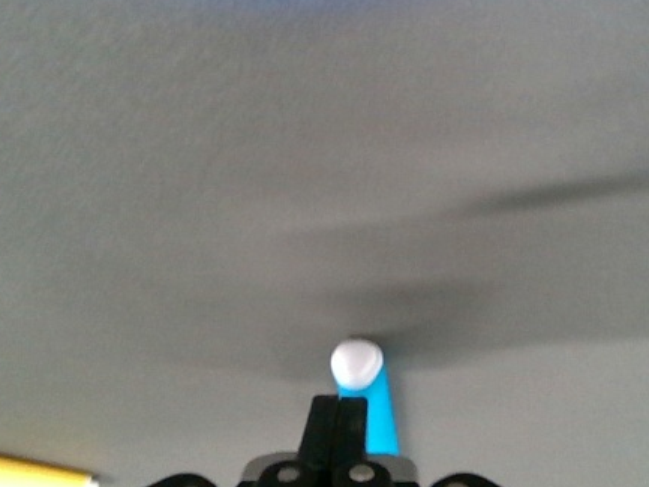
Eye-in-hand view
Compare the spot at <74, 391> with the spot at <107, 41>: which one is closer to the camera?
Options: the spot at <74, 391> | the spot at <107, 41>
the spot at <107, 41>
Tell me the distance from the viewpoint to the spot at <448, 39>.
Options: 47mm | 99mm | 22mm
99mm
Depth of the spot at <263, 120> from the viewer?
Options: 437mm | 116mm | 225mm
116mm
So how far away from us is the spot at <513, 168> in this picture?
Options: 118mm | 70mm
118mm
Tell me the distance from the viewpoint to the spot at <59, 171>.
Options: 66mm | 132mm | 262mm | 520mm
132mm
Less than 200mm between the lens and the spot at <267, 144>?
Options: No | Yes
Yes
